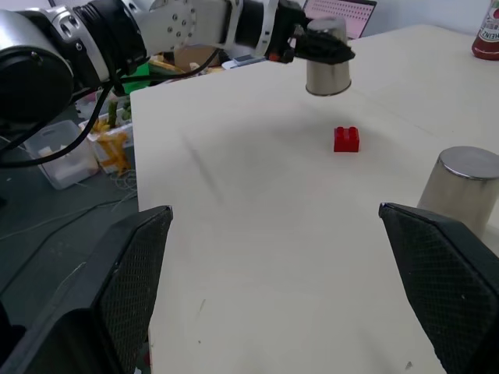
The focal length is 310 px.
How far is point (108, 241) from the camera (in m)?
0.072
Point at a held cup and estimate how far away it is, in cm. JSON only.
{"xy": [327, 68], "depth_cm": 37.8}
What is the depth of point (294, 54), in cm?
35.2
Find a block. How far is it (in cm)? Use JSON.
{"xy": [347, 139], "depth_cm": 38.0}
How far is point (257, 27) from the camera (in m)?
0.322
